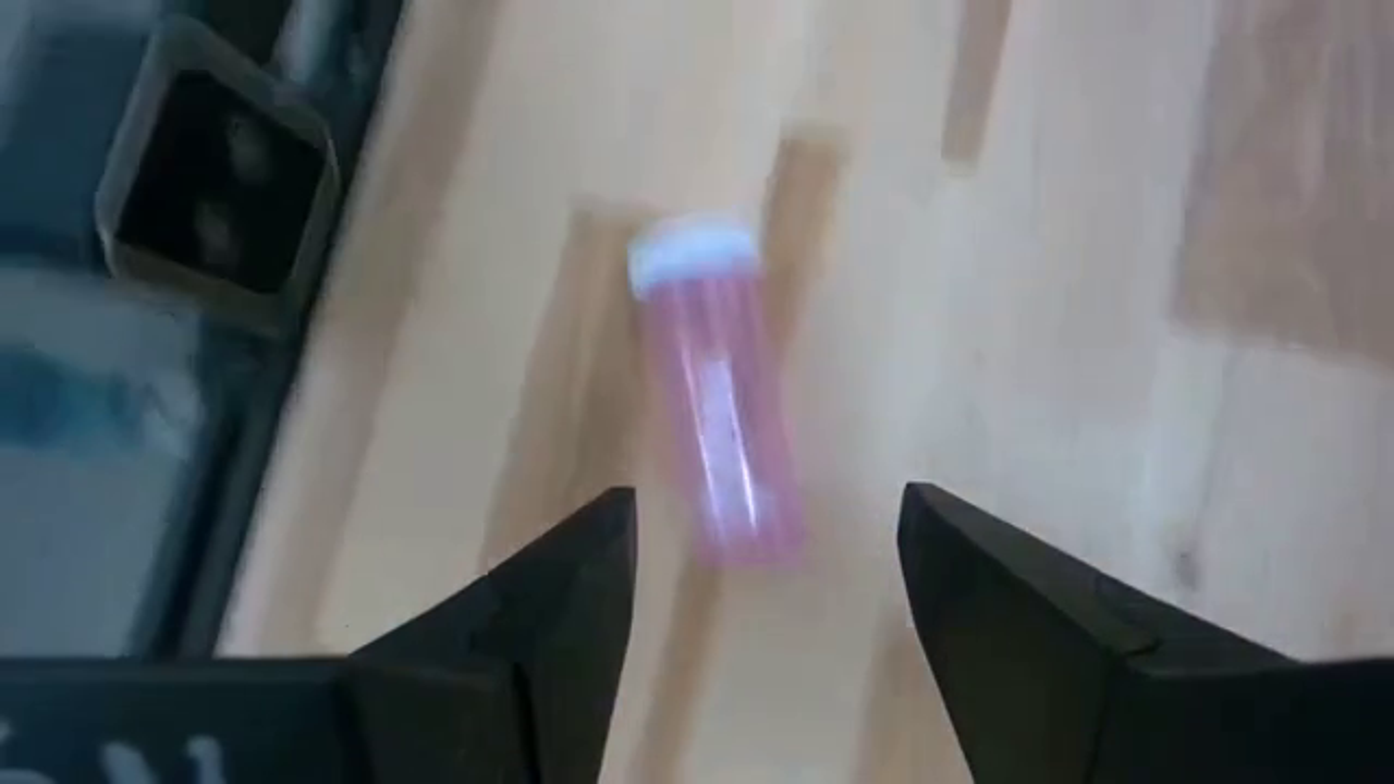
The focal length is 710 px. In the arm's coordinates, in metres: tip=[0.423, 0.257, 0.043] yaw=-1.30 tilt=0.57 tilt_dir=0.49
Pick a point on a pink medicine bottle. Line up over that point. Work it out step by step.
Pink medicine bottle: at (719, 414)
Going straight down, the gripper lands at: (785, 521)
Gap right in the picture: about -0.013 m
Gap up in the picture: about 0.021 m
Picture right, in the arm's axes = (cos(yaw), sin(yaw)) = (cos(-1.30), sin(-1.30)) = (0.267, -0.964)
Picture up, in the arm's axes = (-sin(yaw), cos(yaw)) = (0.964, 0.267)
Move = gap right * picture right + gap up * picture up = -0.013 * (0.267, -0.964) + 0.021 * (0.964, 0.267) = (0.017, 0.018) m
Goal = tip + move = (0.423, 0.257) + (0.017, 0.018) = (0.440, 0.275) m
Length of the move = sqrt(0.017^2 + 0.018^2) = 0.025 m
Lined up before the move (within 0.02 m)? 0.025 >= 0.02, so no
